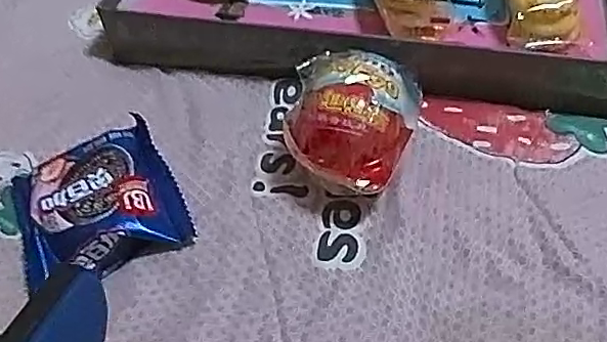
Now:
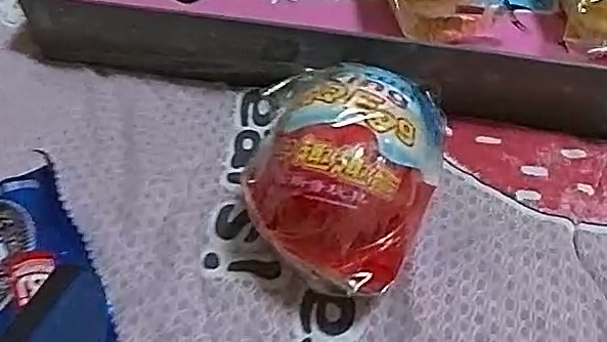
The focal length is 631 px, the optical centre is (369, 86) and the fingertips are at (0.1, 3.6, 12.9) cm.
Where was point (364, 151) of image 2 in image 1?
[365, 99]
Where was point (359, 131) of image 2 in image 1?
[361, 87]
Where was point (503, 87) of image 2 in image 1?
[464, 72]
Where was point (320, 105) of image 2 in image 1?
[335, 73]
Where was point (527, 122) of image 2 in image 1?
[481, 97]
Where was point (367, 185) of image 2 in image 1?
[367, 120]
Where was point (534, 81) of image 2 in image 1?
[487, 66]
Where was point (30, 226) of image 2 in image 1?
[130, 161]
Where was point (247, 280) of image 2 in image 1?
[285, 197]
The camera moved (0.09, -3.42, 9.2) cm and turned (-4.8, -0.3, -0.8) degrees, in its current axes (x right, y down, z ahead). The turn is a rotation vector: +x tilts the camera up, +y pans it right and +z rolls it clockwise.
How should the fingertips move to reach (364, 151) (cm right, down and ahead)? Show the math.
In image 1: (365, 99)
Lens distortion: small
Without the rotation = (365, 99) rotated by (4.8, 0.3, 0.8) degrees = (368, 46)
Disparity in y = 46 − 151 = -105 px
Pixels from centre = 46 − 86 = -40 px
Depth = (focal length × move down − pixels from centre × move ahead) ÷ disparity = (631 × (-3.42) − (-40) × 9.2) ÷ (-105) = (-2158.02 − (-368)) ÷ (-105) = -1790.02 ÷ (-105) = 17.0 cm
Right of the camera = (x − centre x) × depth ÷ focal length = (364 − 369) × 17.0 ÷ 631 = -0.1 cm
Down from the camera = (y − centre y) × depth ÷ focal length = (151 − 86) × 17.0 ÷ 631 = 1.8 cm
Offset = (right, down, depth) − fingertips = (-0.1, 1.8, 17.0) − (0.1, 3.6, 12.9) = (-0.2, -1.8, 4.1) cm
Would closing now pinch that exact spot? no
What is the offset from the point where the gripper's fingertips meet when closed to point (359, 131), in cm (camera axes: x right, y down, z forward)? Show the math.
In image 1: (361, 87)
Lens distortion: small
Without the rotation = (361, 87) rotated by (4.8, 0.3, 0.8) degrees = (365, 34)
Disparity in y = 34 − 131 = -97 px
Pixels from centre = 34 − 86 = -52 px
Depth = (focal length × move down − pixels from centre × move ahead) ÷ disparity = (631 × (-3.42) − (-52) × 9.2) ÷ (-97) = (-2158.02 − (-478.4)) ÷ (-97) = -1679.62 ÷ (-97) = 17.3 cm
Right of the camera = (x − centre x) × depth ÷ focal length = (359 − 369) × 17.3 ÷ 631 = -0.3 cm
Down from the camera = (y − centre y) × depth ÷ focal length = (131 − 86) × 17.3 ÷ 631 = 1.2 cm
Offset = (right, down, depth) − fingertips = (-0.3, 1.2, 17.3) − (0.1, 3.6, 12.9) = (-0.4, -2.4, 4.4) cm
Would closing now pinch that exact spot? no
